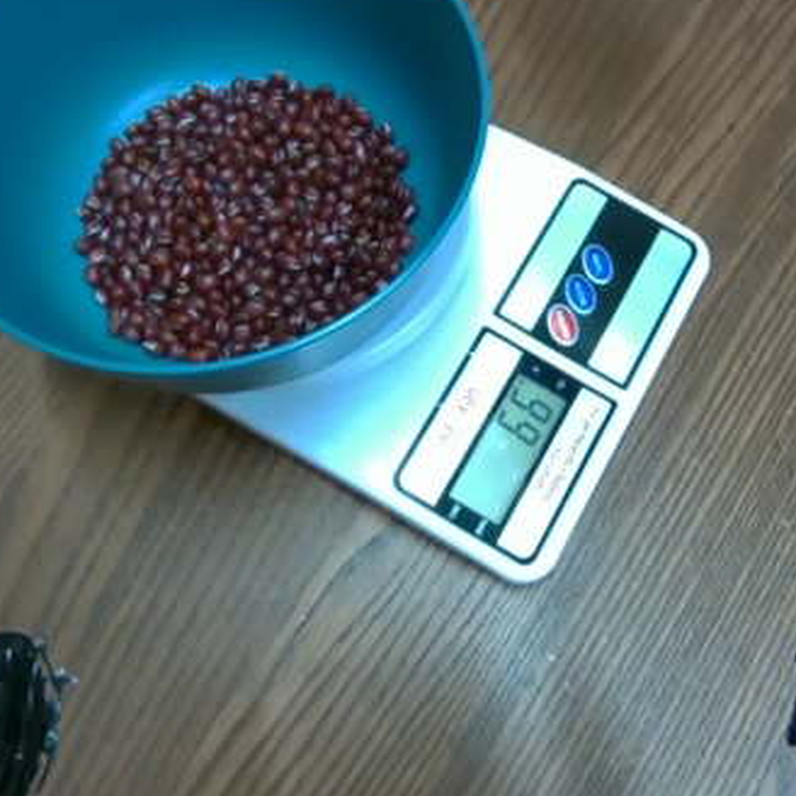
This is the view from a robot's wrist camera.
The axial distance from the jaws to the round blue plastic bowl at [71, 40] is 221 mm.
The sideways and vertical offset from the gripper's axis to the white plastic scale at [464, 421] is 11 mm to the right and 55 mm down.
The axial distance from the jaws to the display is 177 mm.
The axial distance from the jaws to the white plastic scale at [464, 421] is 176 mm.
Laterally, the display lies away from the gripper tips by 32 mm to the right.
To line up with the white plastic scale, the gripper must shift right.
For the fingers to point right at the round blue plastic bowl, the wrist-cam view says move up.
